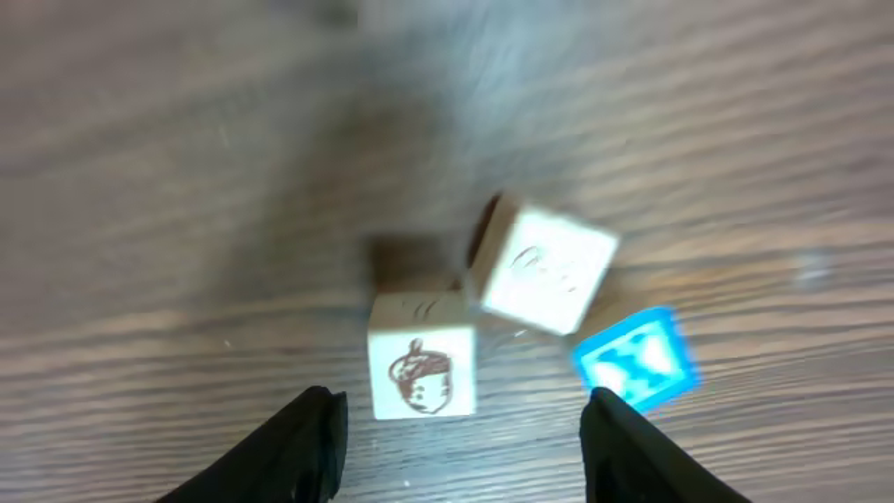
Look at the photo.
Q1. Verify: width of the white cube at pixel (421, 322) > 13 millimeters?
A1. yes

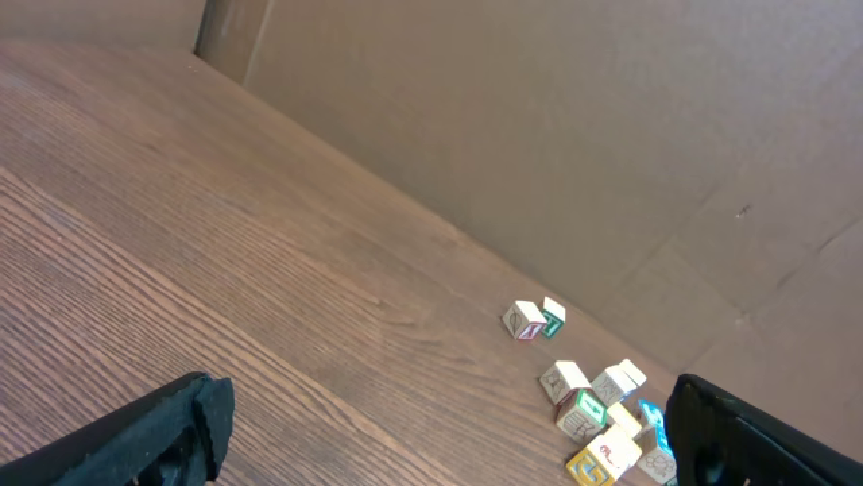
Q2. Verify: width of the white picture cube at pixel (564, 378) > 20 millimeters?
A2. yes

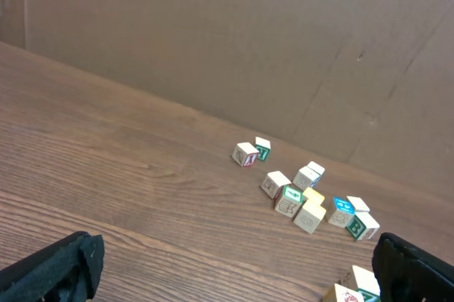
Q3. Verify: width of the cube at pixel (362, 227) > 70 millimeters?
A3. no

